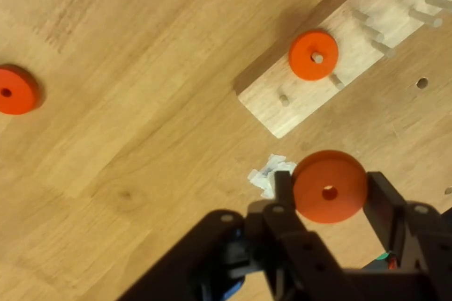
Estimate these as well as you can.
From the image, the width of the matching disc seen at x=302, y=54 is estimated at 3.7 cm.
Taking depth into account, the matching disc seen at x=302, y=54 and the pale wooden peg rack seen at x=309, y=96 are 4.0 cm apart.
